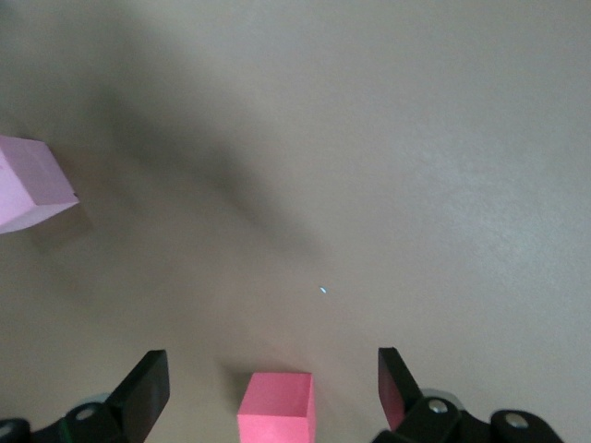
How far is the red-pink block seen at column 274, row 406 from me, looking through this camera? 11.7 inches.
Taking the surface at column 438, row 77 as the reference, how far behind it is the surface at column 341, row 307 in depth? 1.8 inches.
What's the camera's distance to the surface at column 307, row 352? 13.3 inches.
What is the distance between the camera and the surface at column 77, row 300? 14.1 inches.
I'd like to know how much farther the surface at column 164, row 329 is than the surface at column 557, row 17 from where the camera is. 3.5 inches.
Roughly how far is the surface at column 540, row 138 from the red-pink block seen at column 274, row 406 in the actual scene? 12.1 inches.
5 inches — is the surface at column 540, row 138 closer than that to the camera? No.
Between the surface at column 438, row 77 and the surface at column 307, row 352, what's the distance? 10.4 inches.
